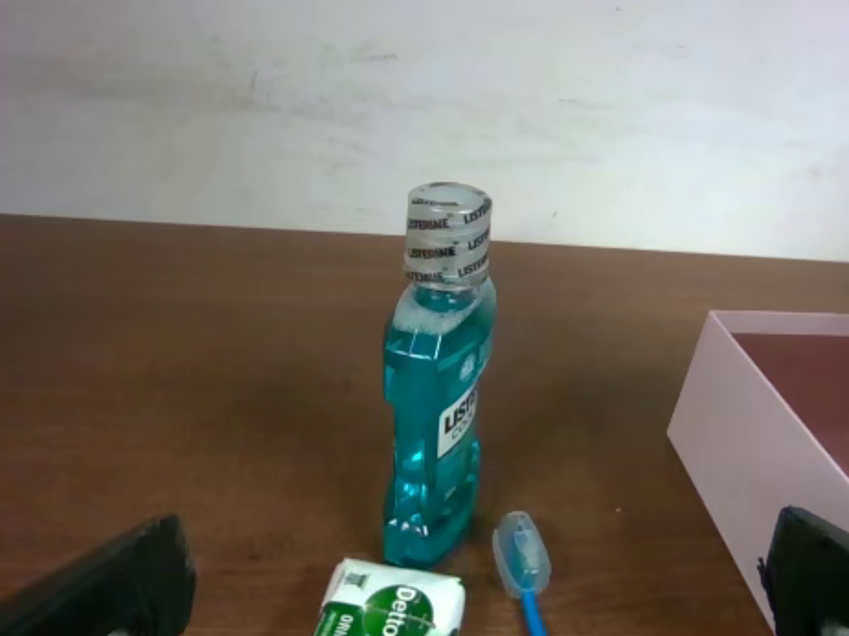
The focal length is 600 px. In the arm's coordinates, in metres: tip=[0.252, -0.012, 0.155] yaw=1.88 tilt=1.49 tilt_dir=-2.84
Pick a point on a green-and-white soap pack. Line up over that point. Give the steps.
Green-and-white soap pack: pixel (392, 609)
Where the gripper would land: below the image
Gap right in the image ≈ -0.022 m
Gap up in the image ≈ 0.077 m
Image right, in the arm's axes = (cos(yaw), sin(yaw)) = (cos(1.88), sin(1.88)) = (-0.304, 0.953)
Image up, in the arm's axes = (-sin(yaw), cos(yaw)) = (-0.953, -0.304)
Move = gap right × image right + gap up × image up = -0.022 × (-0.304, 0.953) + 0.077 × (-0.953, -0.304) = (-0.067, -0.044) m
Target = tip + move = (0.252, -0.012) + (-0.067, -0.044) = (0.185, -0.056) m
Distance to move = √((-0.067)² + (-0.044)²) = 0.080 m
Lined up before moving (within 0.02 m)? 0.080 ≥ 0.02, so no
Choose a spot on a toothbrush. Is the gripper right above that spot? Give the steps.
Toothbrush: pixel (517, 548)
Where the gripper would land: below the image
Gap right in the image ≈ 0.030 m
Gap up in the image ≈ 0.121 m
Image right, in the arm's axes = (cos(yaw), sin(yaw)) = (cos(1.88), sin(1.88)) = (-0.304, 0.953)
Image up, in the arm's axes = (-sin(yaw), cos(yaw)) = (-0.953, -0.304)
Move = gap right × image right + gap up × image up = 0.030 × (-0.304, 0.953) + 0.121 × (-0.953, -0.304) = (-0.124, -0.008) m
Target = tip + move = (0.252, -0.012) + (-0.124, -0.008) = (0.128, -0.020) m
Distance to move = √((-0.124)² + (-0.008)²) = 0.124 m
Lined up (within 0.02 m)? 0.124 ≥ 0.02, so no
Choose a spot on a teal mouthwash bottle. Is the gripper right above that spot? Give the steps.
Teal mouthwash bottle: pixel (443, 313)
Where the gripper would land: below the image
Gap right in the image ≈ -0.012 m
Gap up in the image ≈ 0.131 m
Image right, in the arm's axes = (cos(yaw), sin(yaw)) = (cos(1.88), sin(1.88)) = (-0.304, 0.953)
Image up, in the arm's axes = (-sin(yaw), cos(yaw)) = (-0.953, -0.304)
Move = gap right × image right + gap up × image up = -0.012 × (-0.304, 0.953) + 0.131 × (-0.953, -0.304) = (-0.121, -0.051) m
Target = tip + move = (0.252, -0.012) + (-0.121, -0.051) = (0.131, -0.063) m
Distance to move = √((-0.121)² + (-0.051)²) = 0.131 m
Lined up (within 0.02 m)? 0.131 ≥ 0.02, so no
